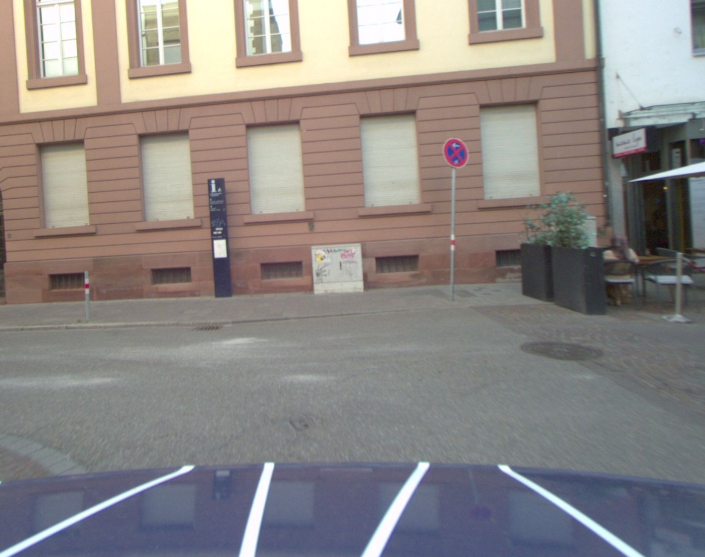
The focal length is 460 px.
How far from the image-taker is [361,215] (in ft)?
35.2

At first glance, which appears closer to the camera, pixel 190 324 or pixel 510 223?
pixel 190 324

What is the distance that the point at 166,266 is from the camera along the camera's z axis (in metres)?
10.5

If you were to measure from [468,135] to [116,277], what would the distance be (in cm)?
899

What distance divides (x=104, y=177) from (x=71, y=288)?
2954mm

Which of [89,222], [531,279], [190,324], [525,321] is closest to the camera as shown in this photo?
[525,321]

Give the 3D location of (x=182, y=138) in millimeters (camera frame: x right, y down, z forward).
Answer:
(-4213, -3442, 10470)

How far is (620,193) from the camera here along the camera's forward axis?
1117 cm

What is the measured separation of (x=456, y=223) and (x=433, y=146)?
1.83 metres

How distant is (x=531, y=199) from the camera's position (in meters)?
11.3

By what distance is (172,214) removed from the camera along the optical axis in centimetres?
1064

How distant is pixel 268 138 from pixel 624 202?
8054 mm

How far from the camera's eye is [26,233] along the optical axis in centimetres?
1018

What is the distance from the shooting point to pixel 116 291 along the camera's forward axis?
1047cm

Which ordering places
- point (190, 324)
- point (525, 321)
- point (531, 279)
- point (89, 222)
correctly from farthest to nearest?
point (89, 222), point (531, 279), point (190, 324), point (525, 321)

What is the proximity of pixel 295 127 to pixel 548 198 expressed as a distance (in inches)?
233

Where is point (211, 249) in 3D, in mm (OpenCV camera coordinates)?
(-3407, -691, 10519)

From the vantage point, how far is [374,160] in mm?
10864

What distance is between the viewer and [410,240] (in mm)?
10928

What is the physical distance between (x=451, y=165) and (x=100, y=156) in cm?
813

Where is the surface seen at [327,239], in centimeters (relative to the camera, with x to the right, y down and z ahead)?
(-66, -94, 1078)

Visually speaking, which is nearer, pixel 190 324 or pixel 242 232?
pixel 190 324

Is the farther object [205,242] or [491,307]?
[205,242]
